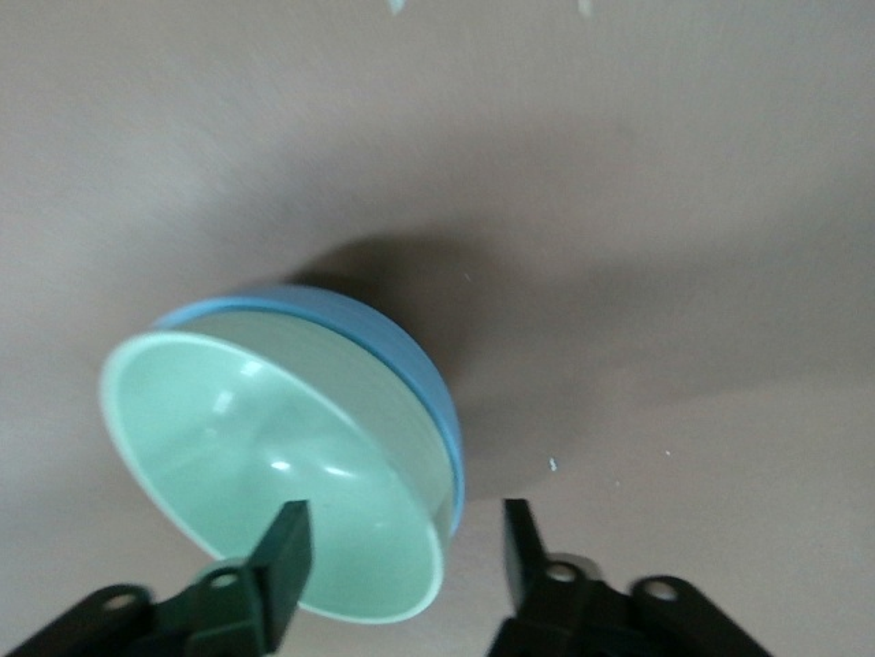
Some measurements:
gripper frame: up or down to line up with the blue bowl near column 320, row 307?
Go up.
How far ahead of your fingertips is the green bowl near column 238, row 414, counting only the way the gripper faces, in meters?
0.065 m more.
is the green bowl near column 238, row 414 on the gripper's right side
nope
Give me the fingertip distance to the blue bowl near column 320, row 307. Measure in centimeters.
The blue bowl near column 320, row 307 is 7.4 cm away.
